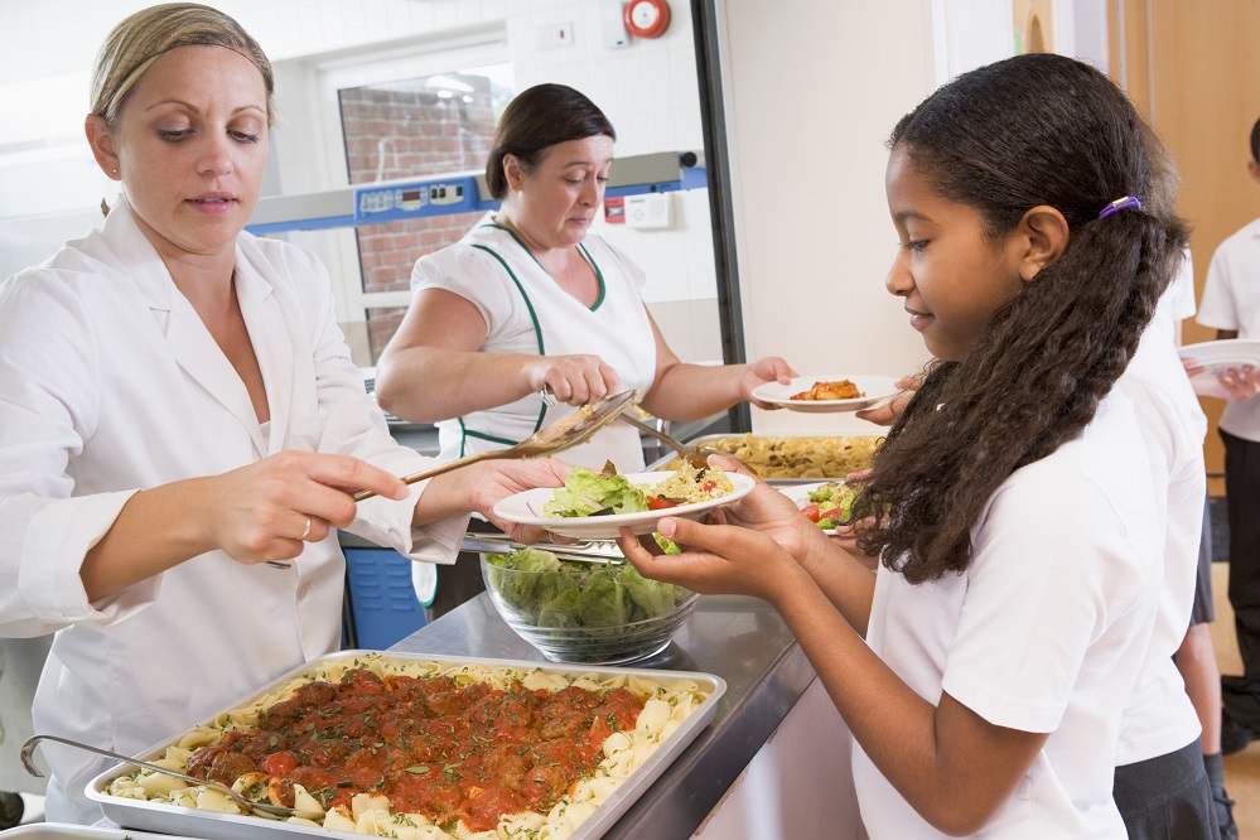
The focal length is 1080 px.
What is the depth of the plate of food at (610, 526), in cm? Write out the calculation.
Edges: (502, 520), (755, 482)
True span parallel to the image plane ≈ 31.3 cm
Span in the image = √((755 - 502)² + (520 - 482)²) = 256 px
Distance from the camera = focal length · true span / span in the image = 1080 · 31.3 / 256 = 132.0 cm
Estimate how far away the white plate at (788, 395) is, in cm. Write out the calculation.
Edges: (752, 393), (896, 393)
True span parallel to the image plane ≈ 32.5 cm
Span in the image = 896 - 752 = 144 px
Distance from the camera = focal length · true span / span in the image = 1080 · 32.5 / 144 = 243.8 cm
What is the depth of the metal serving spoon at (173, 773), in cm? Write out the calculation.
Edges: (20, 762), (323, 815)
True span parallel to the image plane ≈ 32.0 cm
Span in the image = √((323 - 20)² + (815 - 762)²) = 308 px
Distance from the camera = focal length · true span / span in the image = 1080 · 32.0 / 308 = 112.2 cm
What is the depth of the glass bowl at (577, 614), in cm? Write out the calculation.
Edges: (481, 570), (698, 602)
True span parallel to the image plane ≈ 30.7 cm
Span in the image = √((698 - 481)² + (602 - 570)²) = 219 px
Distance from the camera = focal length · true span / span in the image = 1080 · 30.7 / 219 = 151.4 cm
